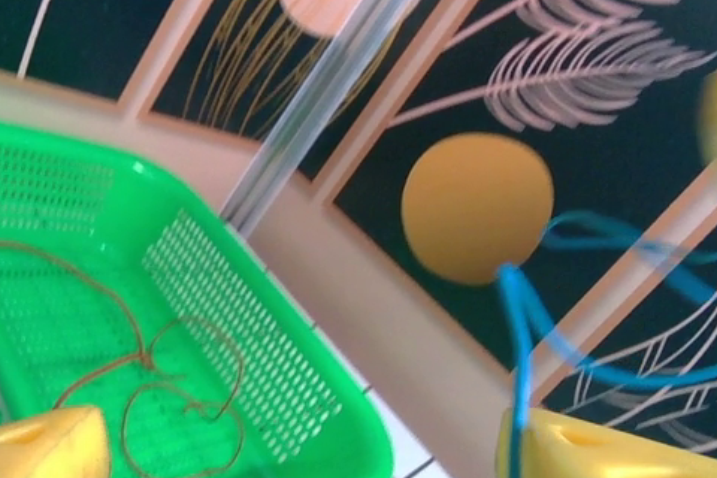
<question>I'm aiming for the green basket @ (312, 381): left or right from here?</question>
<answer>right</answer>
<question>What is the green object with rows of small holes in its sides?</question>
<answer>A plastic basket</answer>
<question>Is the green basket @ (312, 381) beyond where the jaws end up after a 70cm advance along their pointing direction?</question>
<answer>no</answer>
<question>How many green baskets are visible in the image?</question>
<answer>One</answer>
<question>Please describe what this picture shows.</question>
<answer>A green perforated basket holding a thin reddish-brown string stands beside a dark surface patterned with leaves and round shapes, while a blue strand hangs near one of two yellow gripper fingers.</answer>
